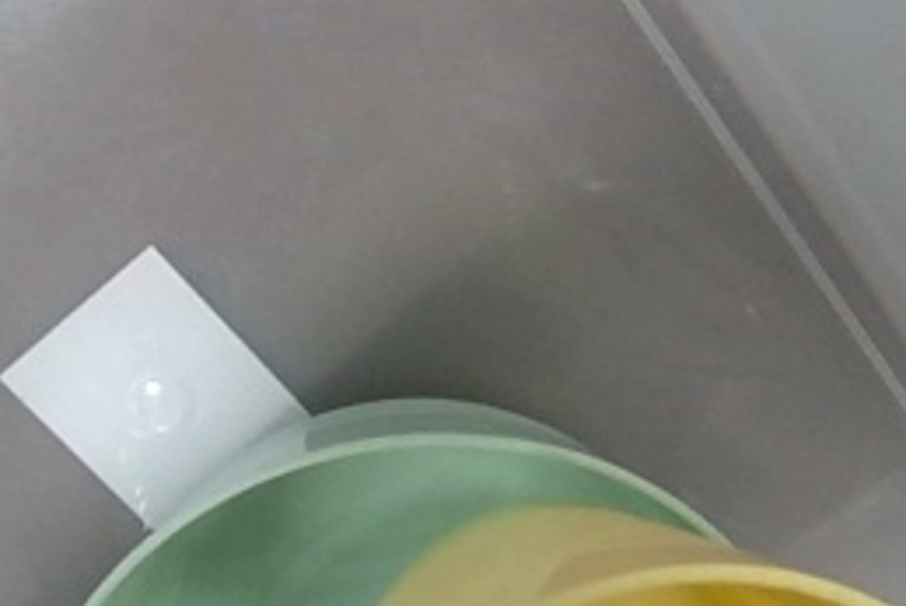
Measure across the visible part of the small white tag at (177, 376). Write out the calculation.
True size ≈ 3.5 cm
Edge pixels: (84, 463), (230, 327)
Apparent size = √((230 − 84)² + (463 − 327)²) = 200 px
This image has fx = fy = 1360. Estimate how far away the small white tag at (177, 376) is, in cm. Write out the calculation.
Depth = focal length × true size / apparent size = 1360 × 3.5 / 200 = 23.8 cm
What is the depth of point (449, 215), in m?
0.23
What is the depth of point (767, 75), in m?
0.22
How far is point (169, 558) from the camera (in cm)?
22.1
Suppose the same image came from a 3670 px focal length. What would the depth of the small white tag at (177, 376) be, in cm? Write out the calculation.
Depth = focal length × true size / apparent size = 3670 × 3.5 / 200 = 64.2 cm
